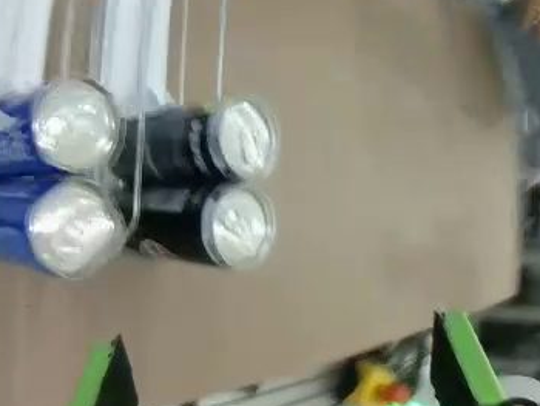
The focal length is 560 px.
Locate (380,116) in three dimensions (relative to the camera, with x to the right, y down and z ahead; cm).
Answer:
(14.8, -11.5, 73.6)

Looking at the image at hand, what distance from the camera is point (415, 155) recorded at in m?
0.80

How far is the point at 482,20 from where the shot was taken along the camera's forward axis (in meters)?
1.02

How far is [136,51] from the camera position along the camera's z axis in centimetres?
45.5

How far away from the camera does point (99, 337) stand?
0.44 metres

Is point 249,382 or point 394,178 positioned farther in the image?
point 394,178

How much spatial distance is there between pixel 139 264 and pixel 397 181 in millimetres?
423

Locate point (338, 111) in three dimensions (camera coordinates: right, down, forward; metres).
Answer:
(0.083, -0.110, 0.669)

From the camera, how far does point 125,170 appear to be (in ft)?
1.26

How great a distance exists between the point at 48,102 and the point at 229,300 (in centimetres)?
32.3

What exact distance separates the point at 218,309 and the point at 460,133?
0.58m

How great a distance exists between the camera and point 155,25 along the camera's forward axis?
46.9 cm

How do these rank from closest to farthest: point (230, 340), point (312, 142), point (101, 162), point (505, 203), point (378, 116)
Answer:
point (101, 162) < point (230, 340) < point (312, 142) < point (378, 116) < point (505, 203)

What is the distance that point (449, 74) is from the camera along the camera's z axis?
89.8 centimetres

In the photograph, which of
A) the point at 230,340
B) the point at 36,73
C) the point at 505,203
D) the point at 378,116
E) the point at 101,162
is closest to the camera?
the point at 101,162

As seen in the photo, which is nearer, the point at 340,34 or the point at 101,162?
the point at 101,162

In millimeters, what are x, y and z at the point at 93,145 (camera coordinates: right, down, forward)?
(-92, -29, 280)

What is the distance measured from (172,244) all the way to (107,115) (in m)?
0.11

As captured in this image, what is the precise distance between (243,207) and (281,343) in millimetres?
282

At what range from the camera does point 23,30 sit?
376 millimetres

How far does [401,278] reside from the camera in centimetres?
77.2

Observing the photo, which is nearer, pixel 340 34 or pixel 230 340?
pixel 230 340

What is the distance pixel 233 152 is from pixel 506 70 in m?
0.97
